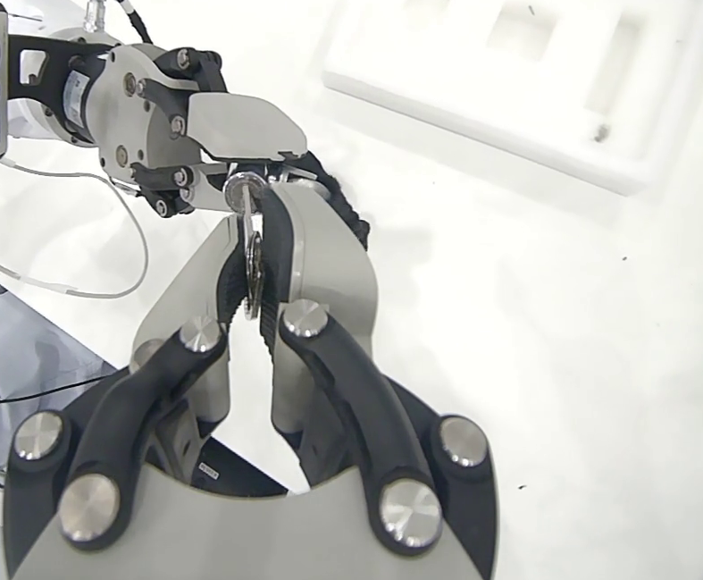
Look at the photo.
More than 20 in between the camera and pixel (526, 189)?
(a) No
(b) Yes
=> (a)
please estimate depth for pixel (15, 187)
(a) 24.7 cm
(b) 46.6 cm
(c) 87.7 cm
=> (b)
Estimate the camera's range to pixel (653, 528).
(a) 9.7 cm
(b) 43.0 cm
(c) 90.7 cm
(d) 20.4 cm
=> (b)
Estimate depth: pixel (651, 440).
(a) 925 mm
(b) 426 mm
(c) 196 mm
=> (b)
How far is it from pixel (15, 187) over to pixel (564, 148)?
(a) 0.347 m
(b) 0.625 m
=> (b)
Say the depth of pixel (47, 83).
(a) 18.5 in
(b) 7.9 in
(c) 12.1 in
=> (b)
